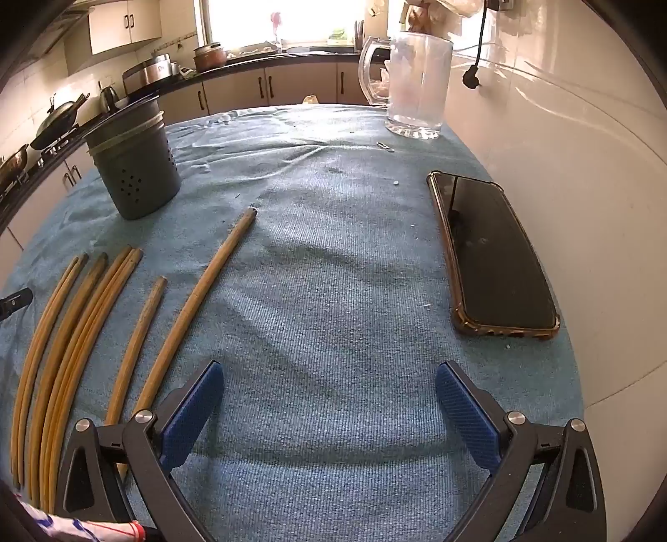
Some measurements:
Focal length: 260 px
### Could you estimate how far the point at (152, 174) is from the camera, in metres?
0.170 metres

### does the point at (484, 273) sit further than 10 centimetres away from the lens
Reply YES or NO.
YES

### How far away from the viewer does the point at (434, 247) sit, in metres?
0.159 metres

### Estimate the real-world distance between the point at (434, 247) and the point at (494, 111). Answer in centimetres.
42.4 centimetres

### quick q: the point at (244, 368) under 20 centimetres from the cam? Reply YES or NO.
YES

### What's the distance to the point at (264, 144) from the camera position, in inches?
10.1 inches

